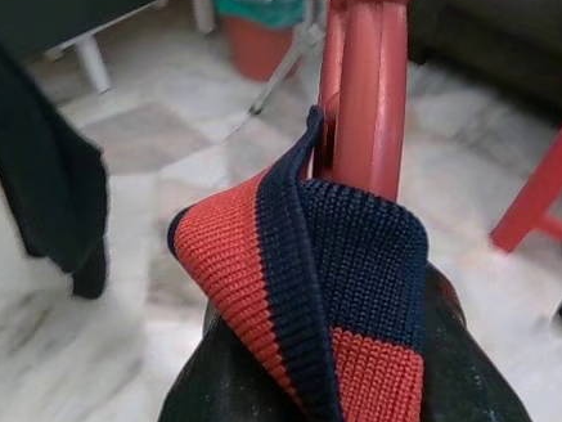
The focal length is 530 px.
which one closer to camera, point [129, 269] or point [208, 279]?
Point [208, 279]
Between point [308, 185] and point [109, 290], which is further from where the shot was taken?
Point [109, 290]
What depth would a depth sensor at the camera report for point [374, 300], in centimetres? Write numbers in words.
Six centimetres
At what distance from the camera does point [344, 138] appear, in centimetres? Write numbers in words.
Eight centimetres
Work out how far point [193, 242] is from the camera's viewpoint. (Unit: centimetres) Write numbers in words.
Seven centimetres
